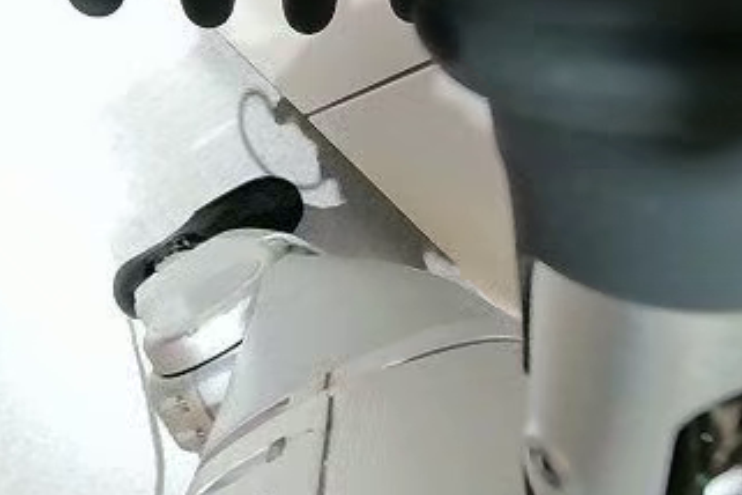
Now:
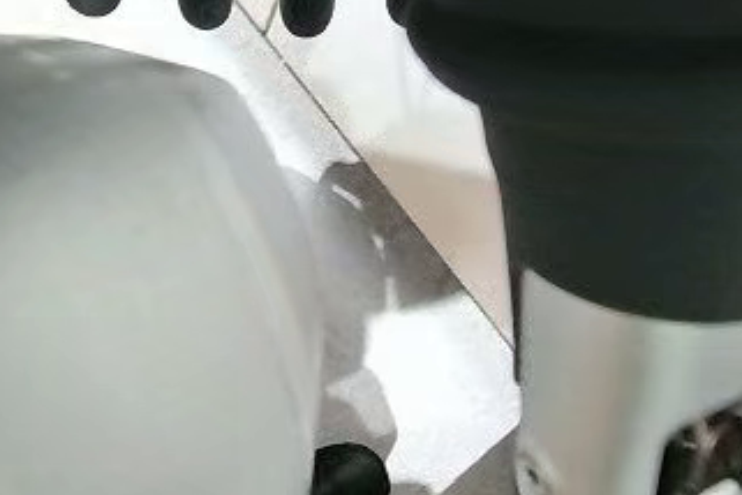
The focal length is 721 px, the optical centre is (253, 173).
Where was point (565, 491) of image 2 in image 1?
on the gripper
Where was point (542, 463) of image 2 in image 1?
on the gripper
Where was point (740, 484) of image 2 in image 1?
on the gripper
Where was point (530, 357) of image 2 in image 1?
on the gripper
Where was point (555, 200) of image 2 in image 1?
on the gripper
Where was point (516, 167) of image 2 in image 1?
on the gripper
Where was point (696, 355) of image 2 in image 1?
on the gripper
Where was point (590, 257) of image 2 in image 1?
on the gripper
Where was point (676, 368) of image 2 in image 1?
on the gripper
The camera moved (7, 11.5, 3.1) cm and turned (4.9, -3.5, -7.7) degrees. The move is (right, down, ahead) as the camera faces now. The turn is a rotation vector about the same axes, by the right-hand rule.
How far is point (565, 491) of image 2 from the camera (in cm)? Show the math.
In image 1: it moves with the camera, so can't triangulate
Depth by eye ≈ 8.5 cm
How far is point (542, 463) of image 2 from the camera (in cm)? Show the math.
In image 1: it moves with the camera, so can't triangulate
Depth by eye ≈ 8.6 cm
